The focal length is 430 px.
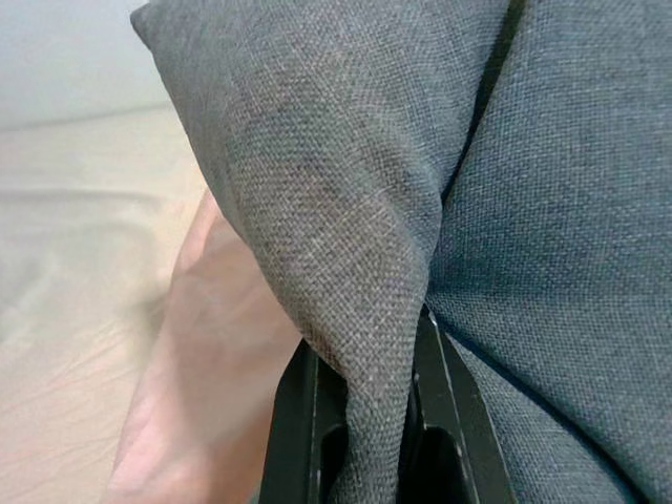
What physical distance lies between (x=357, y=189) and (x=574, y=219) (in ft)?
0.147

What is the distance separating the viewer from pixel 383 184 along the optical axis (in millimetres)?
70

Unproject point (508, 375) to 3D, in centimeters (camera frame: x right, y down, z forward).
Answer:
(3.5, 2.6, 8.8)

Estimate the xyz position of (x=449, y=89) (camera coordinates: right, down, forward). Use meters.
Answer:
(0.021, -0.030, 0.081)

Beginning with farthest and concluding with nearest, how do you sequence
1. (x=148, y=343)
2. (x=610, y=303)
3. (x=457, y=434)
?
(x=148, y=343) > (x=610, y=303) > (x=457, y=434)

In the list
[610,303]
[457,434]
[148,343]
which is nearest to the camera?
[457,434]

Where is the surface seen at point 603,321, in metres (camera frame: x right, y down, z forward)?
(0.053, 0.014, 0.085)

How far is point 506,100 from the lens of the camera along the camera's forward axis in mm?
84

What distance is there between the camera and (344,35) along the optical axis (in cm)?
7.5

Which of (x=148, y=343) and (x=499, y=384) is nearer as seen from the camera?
(x=499, y=384)

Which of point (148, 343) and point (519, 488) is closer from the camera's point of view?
point (519, 488)

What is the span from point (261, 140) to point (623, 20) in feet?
0.238

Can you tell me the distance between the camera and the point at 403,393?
65 mm

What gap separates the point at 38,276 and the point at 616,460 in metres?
0.517

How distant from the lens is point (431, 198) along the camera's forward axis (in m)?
0.075

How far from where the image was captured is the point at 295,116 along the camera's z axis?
0.231ft

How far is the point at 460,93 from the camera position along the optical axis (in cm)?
8.3

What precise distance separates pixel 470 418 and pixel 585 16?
0.253 feet

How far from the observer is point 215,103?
0.083 m

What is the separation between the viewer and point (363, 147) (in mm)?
69

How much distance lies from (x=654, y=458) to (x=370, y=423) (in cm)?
5.9

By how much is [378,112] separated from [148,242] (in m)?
0.454
